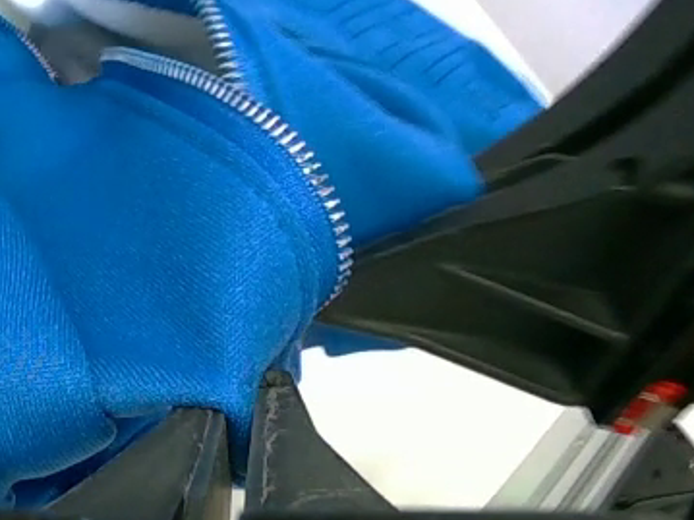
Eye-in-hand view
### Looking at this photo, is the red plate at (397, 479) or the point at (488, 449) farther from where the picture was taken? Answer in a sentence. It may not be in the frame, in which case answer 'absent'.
absent

### What depth would a depth sensor at the camera report for the zipper at (254, 115)? Round it. Answer in a sentence. It may not be in the frame, in which case answer 'absent'.
The depth of the zipper at (254, 115) is 15 cm.

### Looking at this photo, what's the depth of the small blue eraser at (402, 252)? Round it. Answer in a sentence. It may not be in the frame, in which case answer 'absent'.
absent

